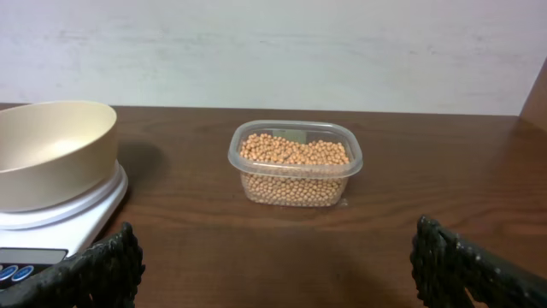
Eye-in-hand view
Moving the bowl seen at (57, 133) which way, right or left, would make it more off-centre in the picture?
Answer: Left.
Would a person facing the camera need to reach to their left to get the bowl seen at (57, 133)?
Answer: No.
